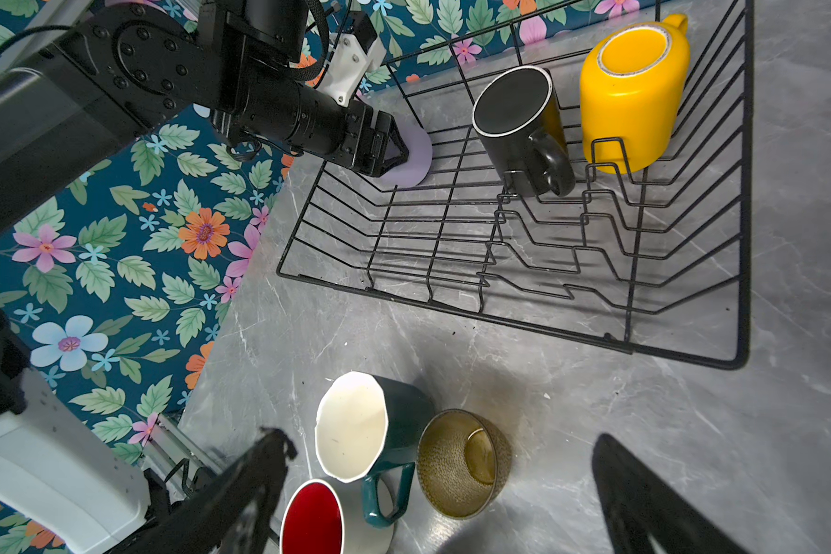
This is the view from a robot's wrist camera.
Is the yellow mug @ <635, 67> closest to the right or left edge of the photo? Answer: Right
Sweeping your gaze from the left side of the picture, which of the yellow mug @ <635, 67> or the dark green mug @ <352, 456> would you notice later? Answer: The yellow mug
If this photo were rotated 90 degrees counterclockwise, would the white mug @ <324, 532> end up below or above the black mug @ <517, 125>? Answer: Below
